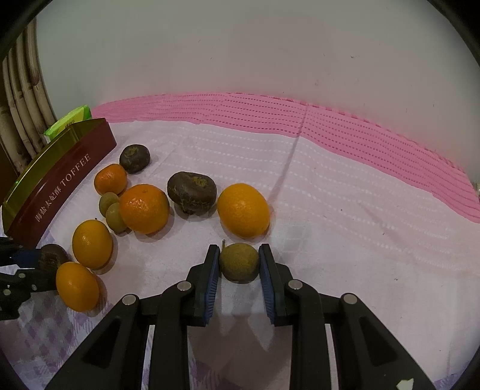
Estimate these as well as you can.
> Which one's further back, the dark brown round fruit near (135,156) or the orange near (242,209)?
dark brown round fruit
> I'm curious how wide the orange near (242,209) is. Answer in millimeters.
34
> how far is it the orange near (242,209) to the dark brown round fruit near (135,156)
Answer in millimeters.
145
